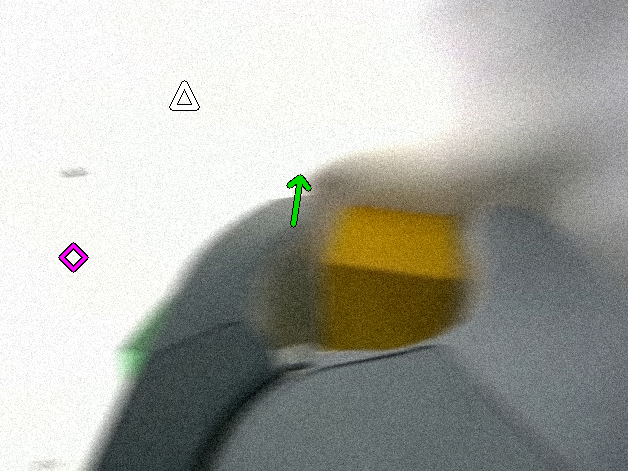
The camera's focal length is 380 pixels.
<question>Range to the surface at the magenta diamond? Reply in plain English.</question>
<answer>The camera is separated from the surface at the magenta diamond by 214 millimetres.</answer>
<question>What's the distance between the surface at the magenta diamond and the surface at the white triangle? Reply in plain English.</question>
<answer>The real-world distance between the surface at the magenta diamond and the surface at the white triangle is approximately 128 millimetres.</answer>
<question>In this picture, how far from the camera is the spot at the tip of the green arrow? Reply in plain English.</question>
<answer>The range from the camera to the spot at the tip of the green arrow is 151 millimetres.</answer>
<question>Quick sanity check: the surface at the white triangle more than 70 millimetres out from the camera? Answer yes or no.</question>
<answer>yes</answer>
